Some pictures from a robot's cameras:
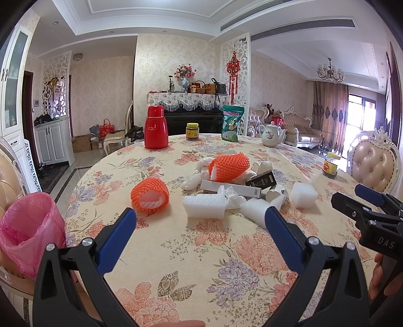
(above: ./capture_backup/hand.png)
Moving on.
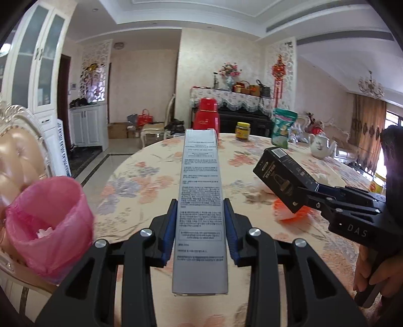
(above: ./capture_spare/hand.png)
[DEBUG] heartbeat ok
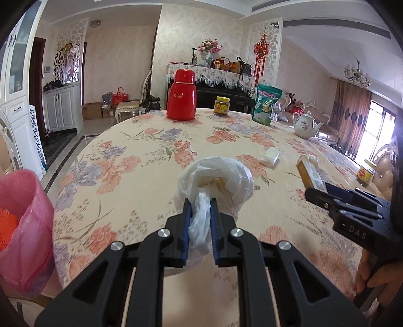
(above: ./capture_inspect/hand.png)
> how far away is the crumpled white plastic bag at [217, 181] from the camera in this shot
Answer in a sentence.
The crumpled white plastic bag at [217, 181] has a depth from the camera of 116 millimetres.
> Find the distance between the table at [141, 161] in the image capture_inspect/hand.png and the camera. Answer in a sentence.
From the lens, the table at [141, 161] in the image capture_inspect/hand.png is about 341 millimetres away.
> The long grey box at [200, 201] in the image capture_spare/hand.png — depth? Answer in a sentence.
Along the camera's viewing axis, the long grey box at [200, 201] in the image capture_spare/hand.png is 113 millimetres out.
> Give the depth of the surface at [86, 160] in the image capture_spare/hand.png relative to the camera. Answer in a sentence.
Seen from the camera, the surface at [86, 160] in the image capture_spare/hand.png lies at a depth of 2206 millimetres.
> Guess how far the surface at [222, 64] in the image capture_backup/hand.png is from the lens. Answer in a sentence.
Seen from the camera, the surface at [222, 64] in the image capture_backup/hand.png lies at a depth of 2773 millimetres.
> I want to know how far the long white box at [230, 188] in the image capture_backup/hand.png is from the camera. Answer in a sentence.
The camera's distance to the long white box at [230, 188] in the image capture_backup/hand.png comes out to 390 millimetres.
